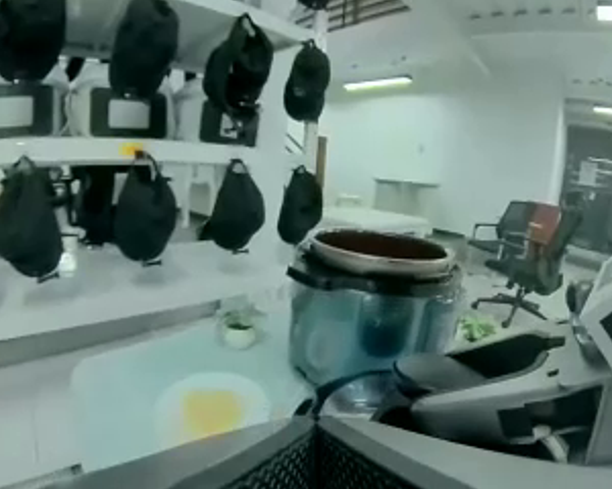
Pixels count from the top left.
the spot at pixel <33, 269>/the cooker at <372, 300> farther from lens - the spot at pixel <33, 269>
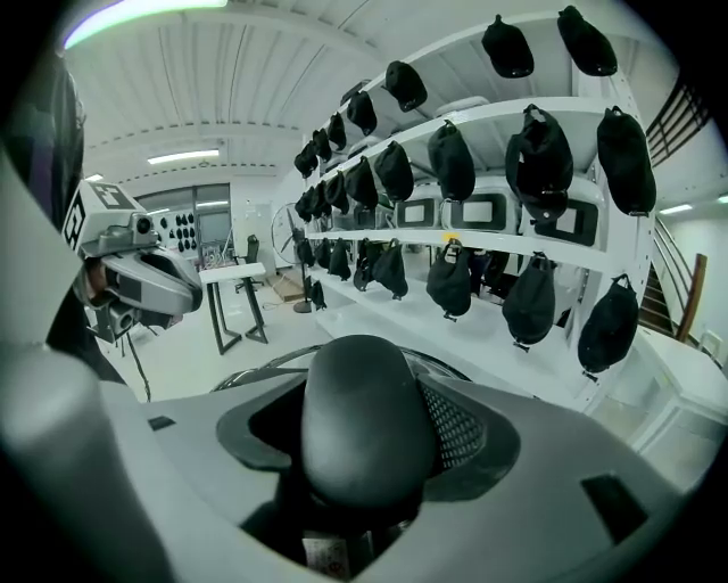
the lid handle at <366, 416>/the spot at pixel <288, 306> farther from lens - the spot at pixel <288, 306>
